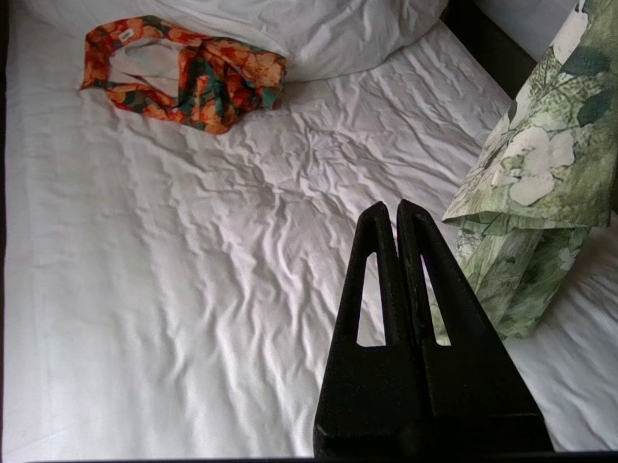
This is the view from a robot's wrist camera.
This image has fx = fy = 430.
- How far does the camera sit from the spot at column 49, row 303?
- It's roughly 0.728 m from the lens.
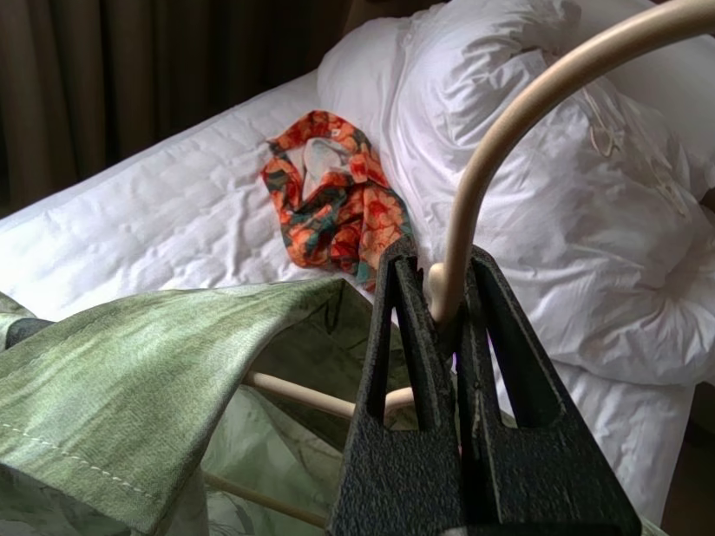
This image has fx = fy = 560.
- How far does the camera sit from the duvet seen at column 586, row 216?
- It's roughly 0.971 m from the lens.
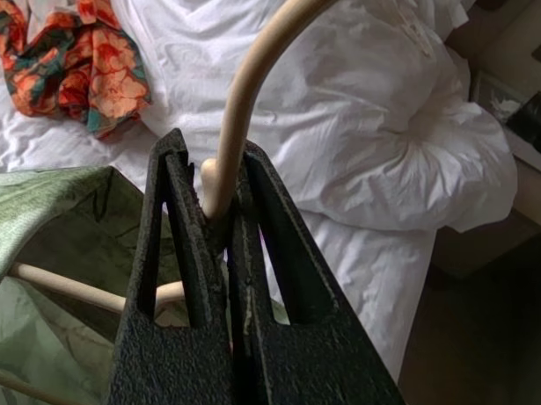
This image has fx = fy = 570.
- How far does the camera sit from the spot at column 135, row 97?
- It's roughly 0.936 m from the lens.
